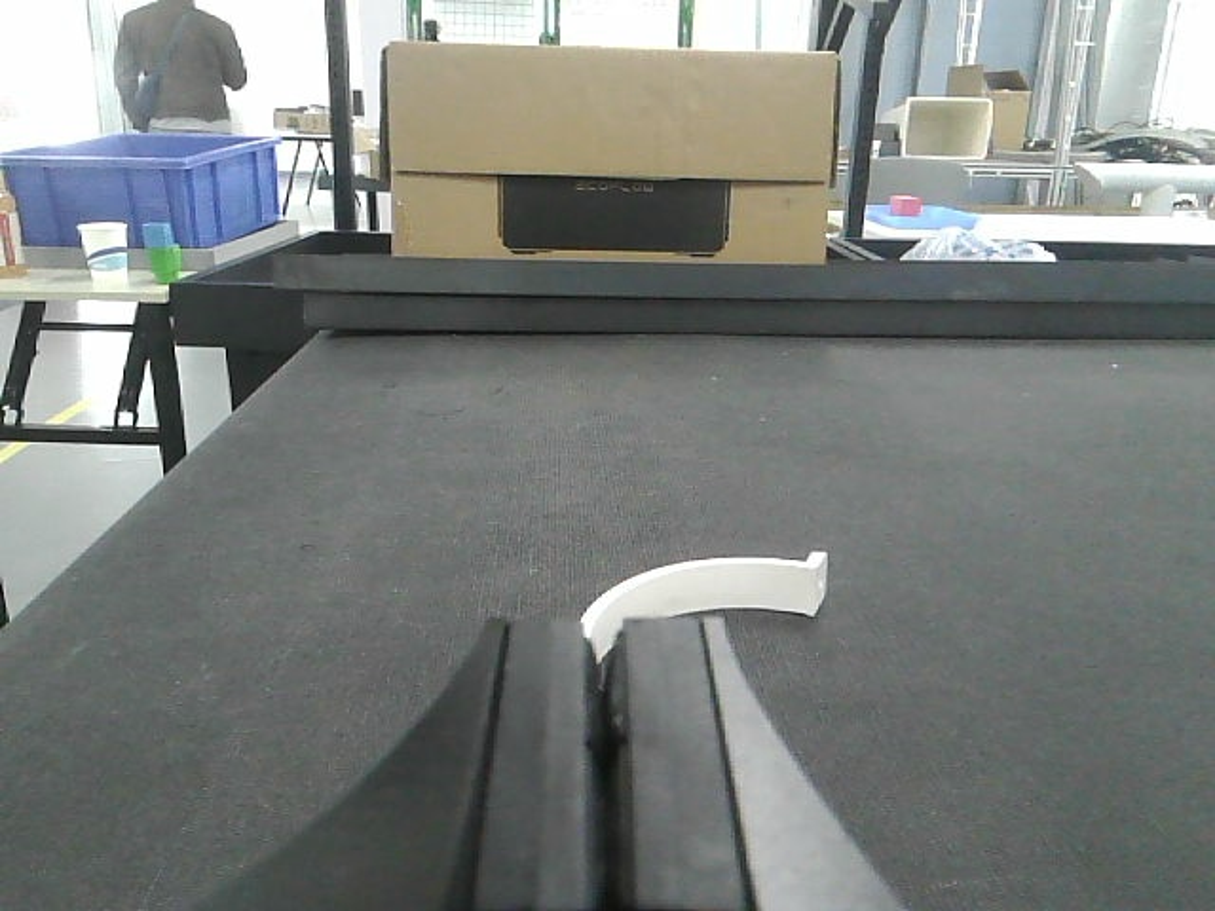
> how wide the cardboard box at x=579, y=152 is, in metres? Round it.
0.20 m, roughly.
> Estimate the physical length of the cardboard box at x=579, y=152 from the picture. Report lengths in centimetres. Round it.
46 cm end to end.
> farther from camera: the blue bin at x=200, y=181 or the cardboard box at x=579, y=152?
Looks like the blue bin.
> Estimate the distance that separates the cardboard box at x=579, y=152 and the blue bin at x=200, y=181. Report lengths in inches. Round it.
They're about 32 in apart.
